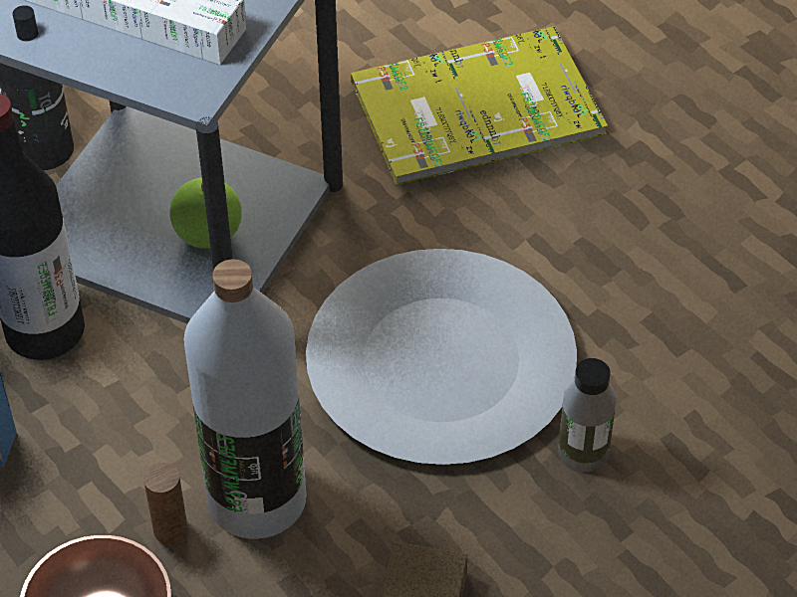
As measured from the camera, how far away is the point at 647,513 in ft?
5.755

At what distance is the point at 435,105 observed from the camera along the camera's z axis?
80.77 inches

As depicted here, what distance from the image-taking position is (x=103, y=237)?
6.381 ft

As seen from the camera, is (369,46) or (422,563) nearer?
(422,563)

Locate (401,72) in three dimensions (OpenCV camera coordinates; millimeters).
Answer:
(4, -237, 2083)

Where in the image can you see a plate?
(440, 356)

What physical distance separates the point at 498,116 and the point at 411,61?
12.1 cm

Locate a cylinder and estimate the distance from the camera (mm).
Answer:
[165, 502], 1686 mm

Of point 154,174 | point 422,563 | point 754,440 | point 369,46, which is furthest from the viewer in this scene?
point 369,46

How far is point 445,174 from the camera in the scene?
2009 millimetres

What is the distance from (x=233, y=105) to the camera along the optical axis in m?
2.072

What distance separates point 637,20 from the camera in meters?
2.149

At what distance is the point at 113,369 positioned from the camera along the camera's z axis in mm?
1857

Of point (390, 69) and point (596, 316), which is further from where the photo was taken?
point (390, 69)

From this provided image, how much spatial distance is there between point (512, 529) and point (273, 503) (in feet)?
0.698

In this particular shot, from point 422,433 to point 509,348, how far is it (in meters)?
0.130

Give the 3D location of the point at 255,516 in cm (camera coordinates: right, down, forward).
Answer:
(-12.3, 18.8, 171.3)

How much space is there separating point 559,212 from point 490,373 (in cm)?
21.6

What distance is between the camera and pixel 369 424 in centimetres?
180.2
